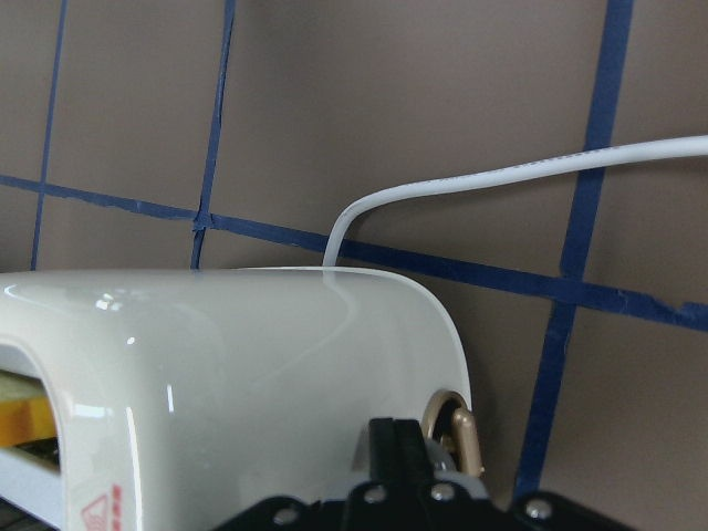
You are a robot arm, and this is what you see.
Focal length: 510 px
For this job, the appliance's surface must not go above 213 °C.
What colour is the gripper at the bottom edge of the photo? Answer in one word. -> Black
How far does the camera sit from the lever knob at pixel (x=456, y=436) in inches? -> 7.6
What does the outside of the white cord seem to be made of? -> It seems to be made of smooth, flexible plastic.
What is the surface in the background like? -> It is a flat brown surface marked with a grid of blue tape.
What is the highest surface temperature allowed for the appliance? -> 213 °C
